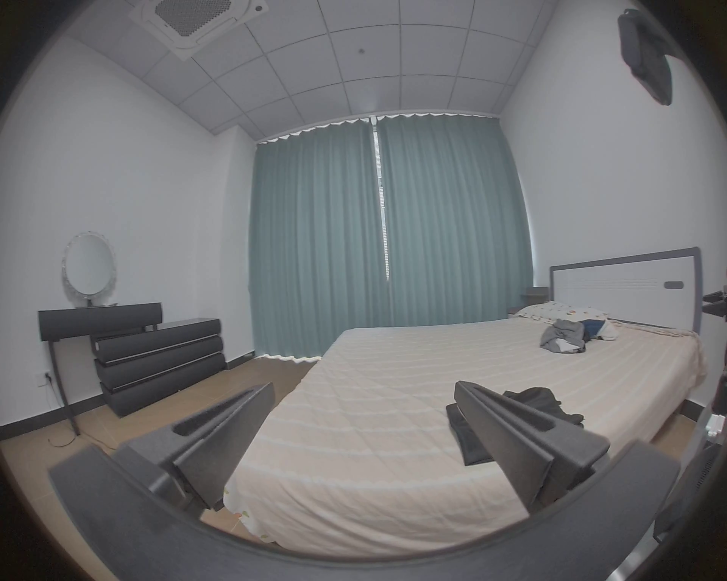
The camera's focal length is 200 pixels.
**What distance separates pixel <274, 367> from the camera (feet)?**
About 6.3 feet.

**If you measured from the camera, how much farther would pixel <203, 251> be than pixel <314, 439> (feet)?**
About 4.6 feet.

**how far pixel <248, 376> from pixel <274, 367>
[feet]**
About 1.1 feet.

**whether pixel <248, 376> is farther from the viewer than pixel <482, 315>**
No.

**Could you estimate how far pixel <278, 213> is from the camera (feet)?**
About 7.1 feet.

**What's the distance to pixel <210, 275> from the camera position (feet)?**
About 5.8 feet.

